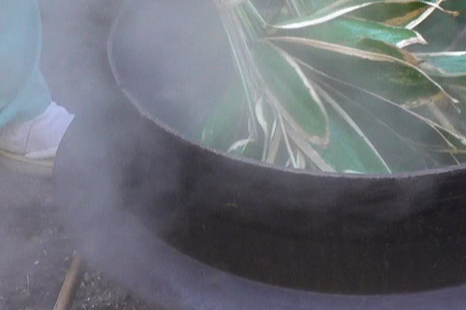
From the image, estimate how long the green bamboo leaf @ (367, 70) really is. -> 0.25 m
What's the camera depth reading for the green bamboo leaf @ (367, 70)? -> 1.72 m
